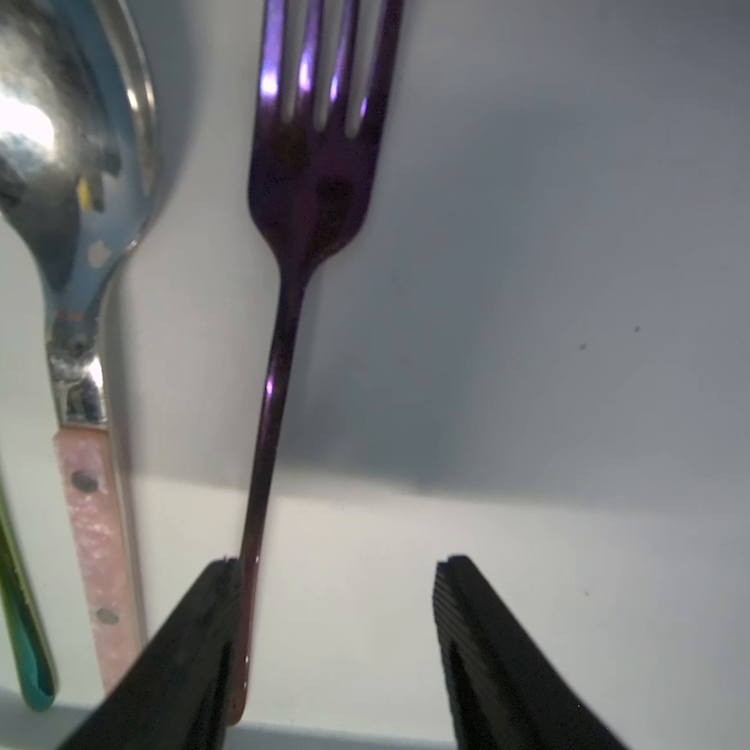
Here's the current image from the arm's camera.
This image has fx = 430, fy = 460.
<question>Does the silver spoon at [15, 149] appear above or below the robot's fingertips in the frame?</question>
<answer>Above</answer>
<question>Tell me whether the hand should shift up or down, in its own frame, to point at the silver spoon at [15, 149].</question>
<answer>Up</answer>
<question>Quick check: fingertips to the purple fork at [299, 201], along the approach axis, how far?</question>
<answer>2.8 centimetres</answer>
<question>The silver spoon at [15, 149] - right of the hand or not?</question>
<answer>No</answer>
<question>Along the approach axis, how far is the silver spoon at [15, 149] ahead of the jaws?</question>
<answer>2.0 centimetres</answer>
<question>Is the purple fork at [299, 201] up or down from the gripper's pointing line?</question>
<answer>Up</answer>
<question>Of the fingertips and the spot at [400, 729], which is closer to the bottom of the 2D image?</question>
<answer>The spot at [400, 729]</answer>
